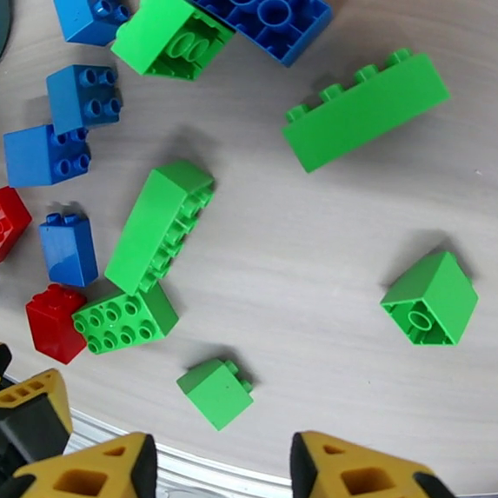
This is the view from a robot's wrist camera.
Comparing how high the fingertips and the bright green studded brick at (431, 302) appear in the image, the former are lower.
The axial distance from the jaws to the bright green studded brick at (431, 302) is 0.05 m.
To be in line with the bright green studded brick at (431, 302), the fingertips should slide 0.08 m to the right.
